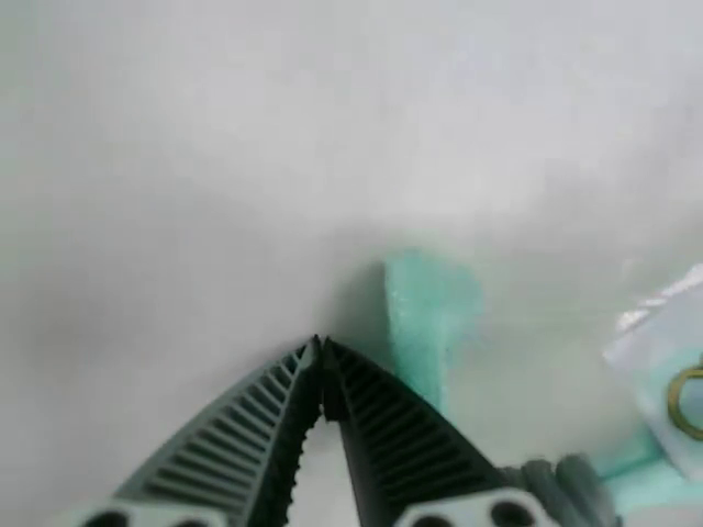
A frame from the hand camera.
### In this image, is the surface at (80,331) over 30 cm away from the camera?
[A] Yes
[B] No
B

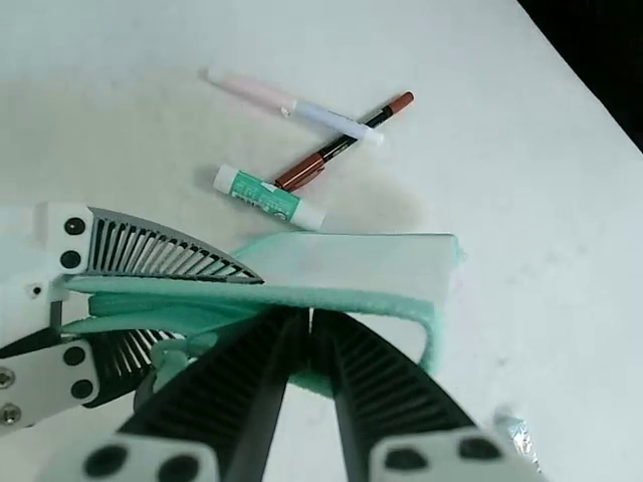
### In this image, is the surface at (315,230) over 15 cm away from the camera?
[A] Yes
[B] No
A

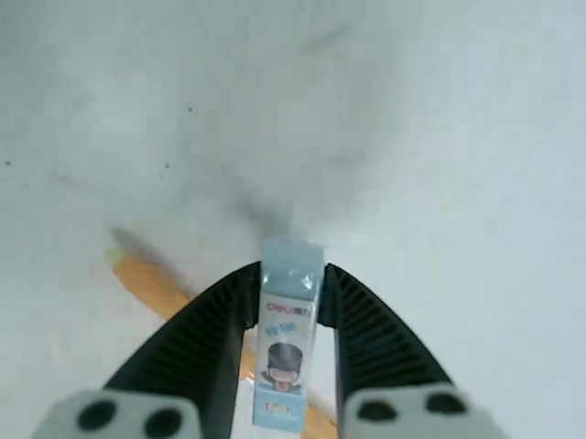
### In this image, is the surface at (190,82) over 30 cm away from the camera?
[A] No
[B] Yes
A

